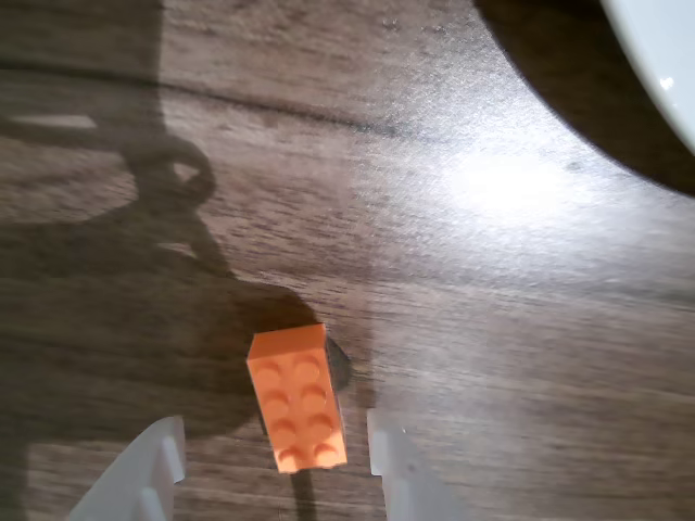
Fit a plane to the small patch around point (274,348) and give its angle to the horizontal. Roughly 87°
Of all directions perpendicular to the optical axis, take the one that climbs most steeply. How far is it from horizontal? Roughly 16°
